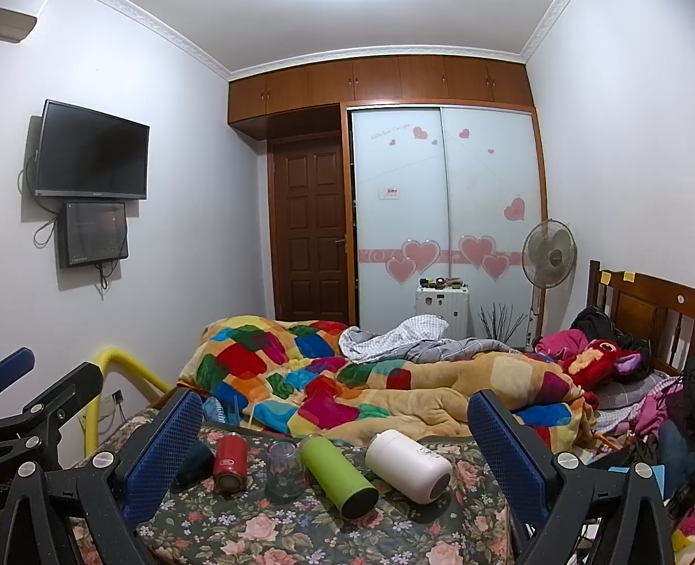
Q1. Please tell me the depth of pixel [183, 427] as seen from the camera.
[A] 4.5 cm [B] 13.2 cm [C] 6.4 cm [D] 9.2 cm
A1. D

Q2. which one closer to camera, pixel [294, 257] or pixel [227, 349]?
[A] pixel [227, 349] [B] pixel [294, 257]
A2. A

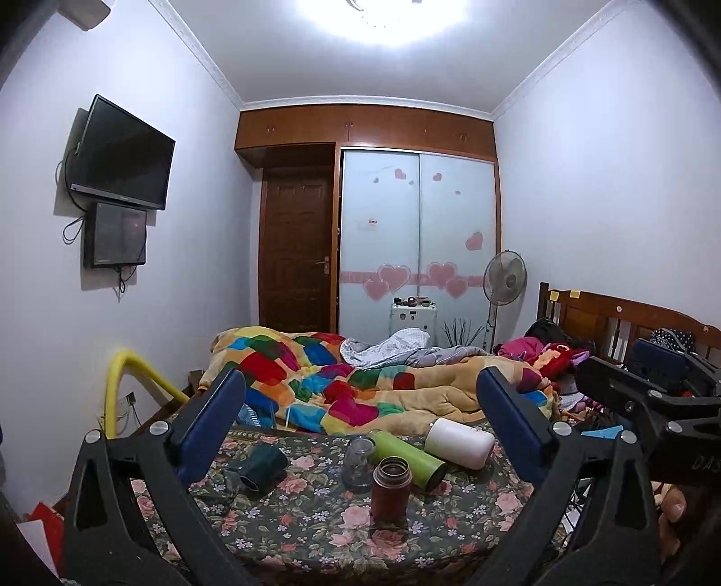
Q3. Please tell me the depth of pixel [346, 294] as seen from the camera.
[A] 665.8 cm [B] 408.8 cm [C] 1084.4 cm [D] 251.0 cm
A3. D

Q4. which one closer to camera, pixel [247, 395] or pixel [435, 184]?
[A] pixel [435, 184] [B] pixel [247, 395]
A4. B

